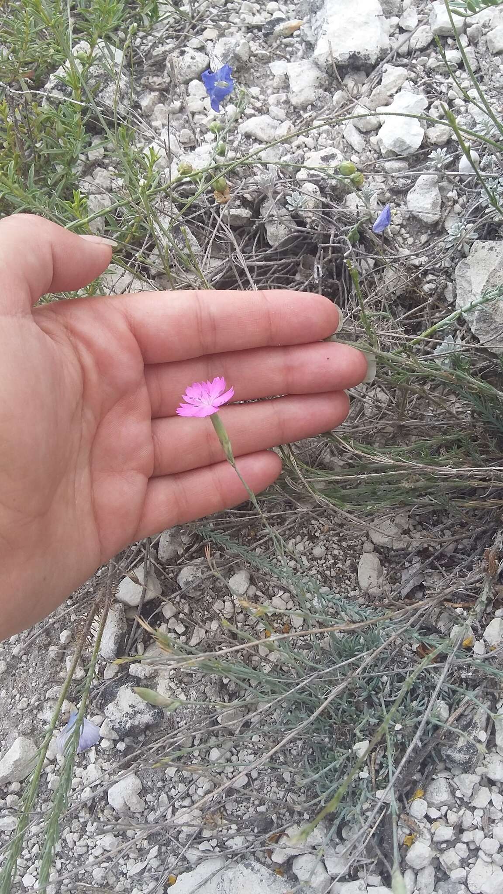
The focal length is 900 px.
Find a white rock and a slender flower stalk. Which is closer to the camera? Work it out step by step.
White rock: pixel (402, 126), depth ≈ 38.1 cm
Slender flower stalk: pixel (210, 406), depth ≈ 29.1 cm
Comparison: 29.1 < 38.1
Closer to the camera: slender flower stalk
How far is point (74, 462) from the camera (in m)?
0.325
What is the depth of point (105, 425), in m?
0.337
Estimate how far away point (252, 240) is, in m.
0.398
